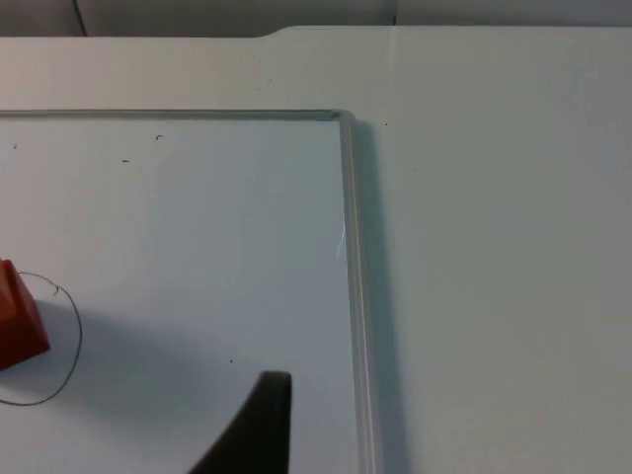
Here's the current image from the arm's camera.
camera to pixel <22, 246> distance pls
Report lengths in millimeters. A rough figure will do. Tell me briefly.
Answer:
Around 492 mm.
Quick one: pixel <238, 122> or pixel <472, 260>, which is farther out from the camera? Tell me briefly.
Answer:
Pixel <238, 122> sits farther back.
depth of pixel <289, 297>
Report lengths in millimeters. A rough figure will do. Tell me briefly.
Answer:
Maybe 458 mm.
